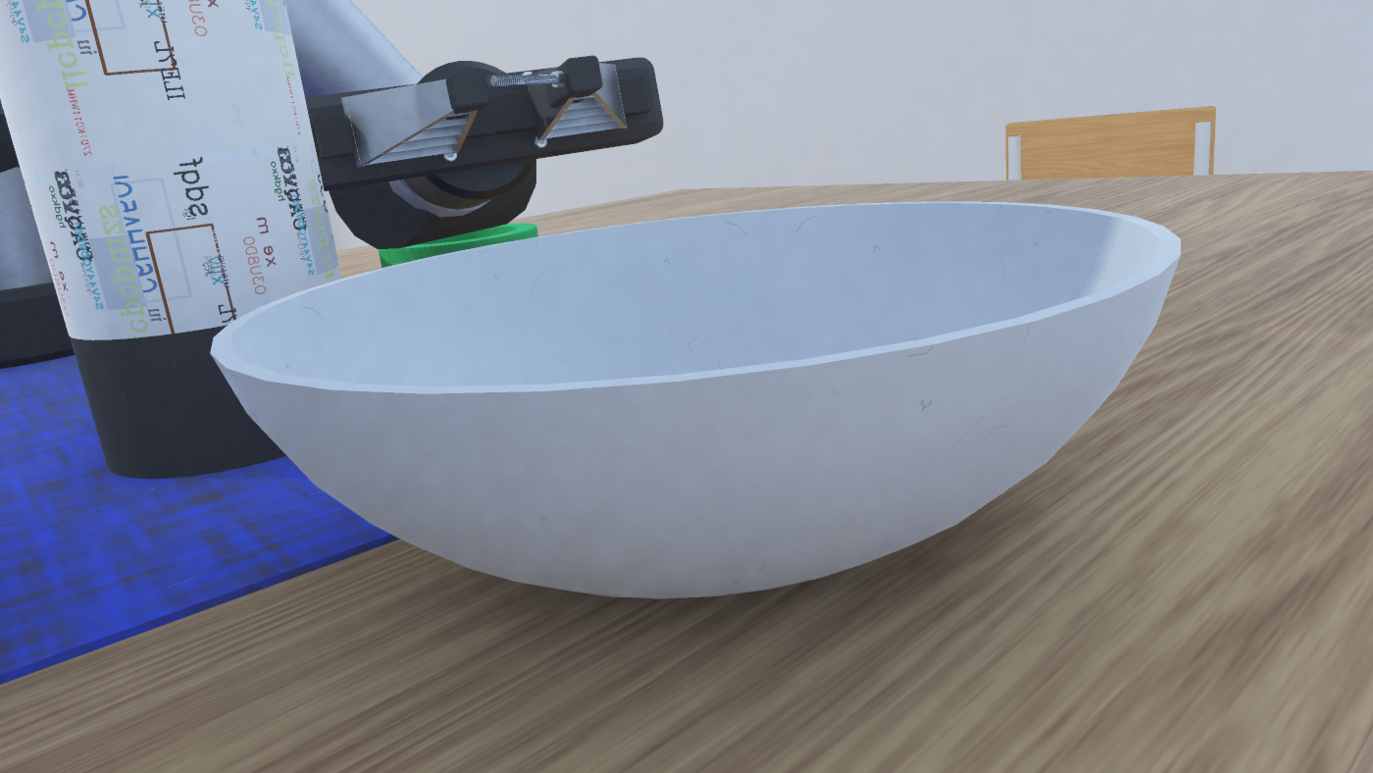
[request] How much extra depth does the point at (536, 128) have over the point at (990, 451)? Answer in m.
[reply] approx. 0.222 m
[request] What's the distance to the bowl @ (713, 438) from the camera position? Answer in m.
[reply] approx. 0.113 m
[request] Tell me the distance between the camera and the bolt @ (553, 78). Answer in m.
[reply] approx. 0.295 m
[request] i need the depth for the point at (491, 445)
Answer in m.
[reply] approx. 0.117 m
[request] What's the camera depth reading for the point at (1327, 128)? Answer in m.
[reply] approx. 3.572 m
